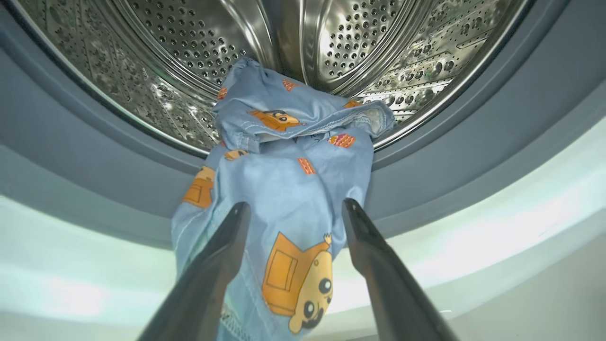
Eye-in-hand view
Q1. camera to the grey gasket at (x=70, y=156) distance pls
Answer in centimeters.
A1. Roughly 10.5cm.

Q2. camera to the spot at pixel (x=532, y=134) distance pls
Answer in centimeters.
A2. Roughly 12.3cm.

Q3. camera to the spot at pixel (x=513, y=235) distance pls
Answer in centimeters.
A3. Roughly 17.6cm.

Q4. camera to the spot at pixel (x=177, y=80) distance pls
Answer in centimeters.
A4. Roughly 40.0cm.

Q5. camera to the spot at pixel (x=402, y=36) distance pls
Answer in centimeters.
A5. Roughly 39.5cm.

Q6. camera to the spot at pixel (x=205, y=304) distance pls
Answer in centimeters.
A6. Roughly 6.3cm.

